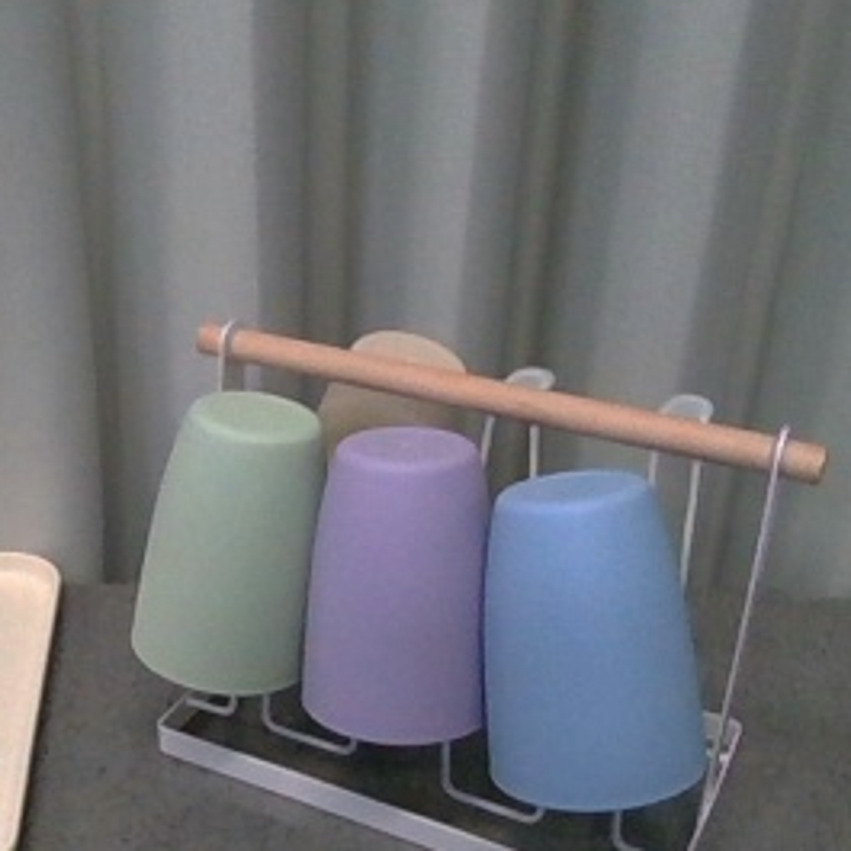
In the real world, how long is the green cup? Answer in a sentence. The length of the green cup is about 11.9 cm.
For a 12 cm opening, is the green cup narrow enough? yes
